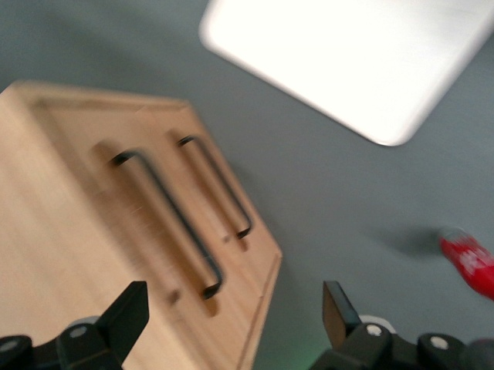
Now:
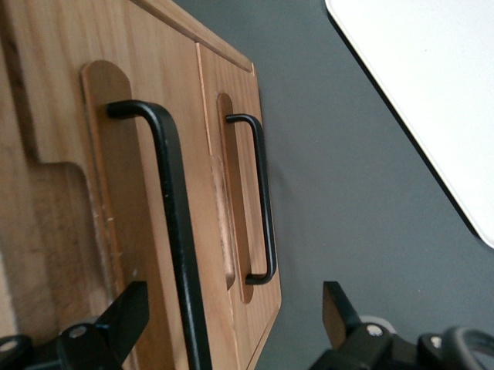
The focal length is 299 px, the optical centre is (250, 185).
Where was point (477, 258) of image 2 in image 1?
[383, 157]
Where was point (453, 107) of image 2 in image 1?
[318, 71]
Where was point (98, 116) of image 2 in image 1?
[110, 166]
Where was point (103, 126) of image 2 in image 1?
[114, 169]
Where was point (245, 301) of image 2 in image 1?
[244, 250]
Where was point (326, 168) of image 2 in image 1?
[263, 146]
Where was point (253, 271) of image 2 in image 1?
[241, 229]
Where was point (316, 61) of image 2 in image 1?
[222, 81]
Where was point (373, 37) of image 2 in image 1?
[249, 50]
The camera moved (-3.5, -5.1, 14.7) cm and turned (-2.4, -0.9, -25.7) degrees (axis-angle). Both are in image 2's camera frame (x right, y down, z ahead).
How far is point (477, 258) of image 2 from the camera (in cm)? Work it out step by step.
Match in image 1: (383, 157)
Lens distortion: small
Without the rotation = (383, 157) rotated by (2.4, 0.9, 25.7) degrees = (390, 207)
Disparity in x = 390 − 477 = -87 px
Pixels from centre = 390 − 250 = 140 px
Depth = (focal length × move right − pixels from centre × move ahead) / disparity = (299 × (-3.5) − 140 × 14.7) / (-87) = (-1046.5 − 2058) / (-87) = -3104.5 / (-87) = 35.7 cm
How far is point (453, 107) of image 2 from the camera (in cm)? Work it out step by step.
Match in image 1: (318, 71)
Lens distortion: small
Without the rotation = (318, 71) rotated by (2.4, 0.9, 25.7) degrees = (370, 99)
Disparity in x = 370 − 453 = -83 px
Pixels from centre = 370 − 250 = 120 px
Depth = (focal length × move right − pixels from centre × move ahead) / disparity = (299 × (-3.5) − 120 × 14.7) / (-83) = (-1046.5 − 1764) / (-83) = -2810.5 / (-83) = 33.9 cm
